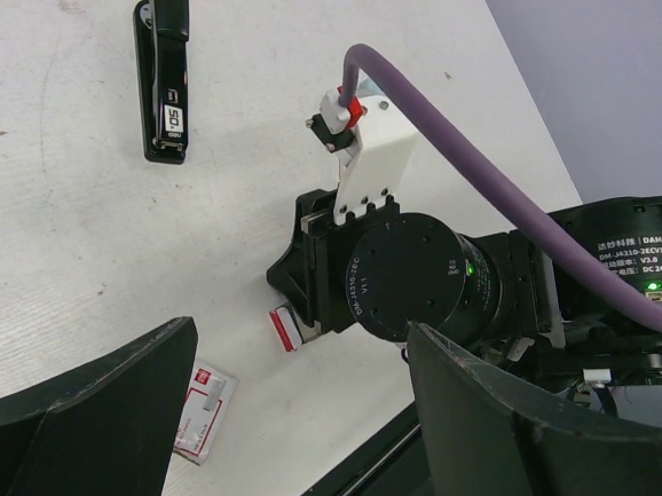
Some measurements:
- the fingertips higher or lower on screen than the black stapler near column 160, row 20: lower
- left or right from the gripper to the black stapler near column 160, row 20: left
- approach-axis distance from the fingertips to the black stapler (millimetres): 284
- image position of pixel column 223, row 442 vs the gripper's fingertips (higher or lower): lower
